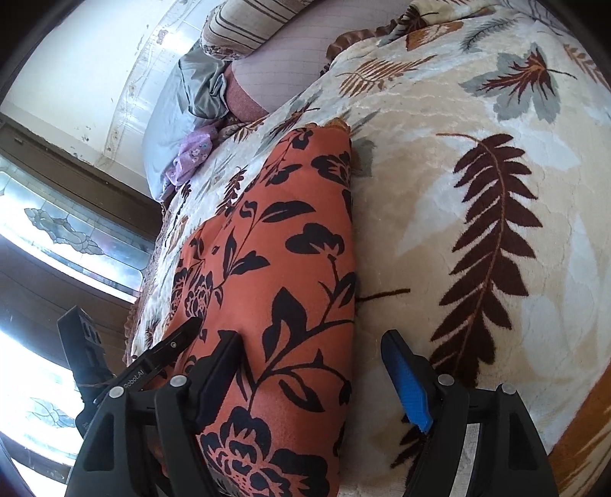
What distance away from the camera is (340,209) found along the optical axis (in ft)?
0.450

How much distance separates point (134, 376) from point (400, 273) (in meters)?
0.201

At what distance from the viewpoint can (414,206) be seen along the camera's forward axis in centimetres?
14.2

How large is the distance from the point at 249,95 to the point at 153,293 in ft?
1.920

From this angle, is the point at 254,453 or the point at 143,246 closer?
the point at 254,453

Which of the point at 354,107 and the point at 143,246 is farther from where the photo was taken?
the point at 143,246

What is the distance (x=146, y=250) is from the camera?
103.8cm

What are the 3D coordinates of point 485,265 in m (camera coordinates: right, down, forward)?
(0.091, -0.002, 0.097)

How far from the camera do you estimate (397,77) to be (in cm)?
20.8

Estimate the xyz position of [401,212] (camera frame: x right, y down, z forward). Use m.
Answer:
(0.062, -0.039, 0.147)

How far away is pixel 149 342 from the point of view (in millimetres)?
405

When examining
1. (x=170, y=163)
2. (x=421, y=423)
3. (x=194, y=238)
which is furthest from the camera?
(x=170, y=163)

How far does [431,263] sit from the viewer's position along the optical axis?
0.392 feet

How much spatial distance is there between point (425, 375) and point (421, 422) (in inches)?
0.72

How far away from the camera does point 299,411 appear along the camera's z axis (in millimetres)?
85

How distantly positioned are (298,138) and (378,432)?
0.683ft

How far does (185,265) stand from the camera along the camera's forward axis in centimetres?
25.5

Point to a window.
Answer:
(57, 237)
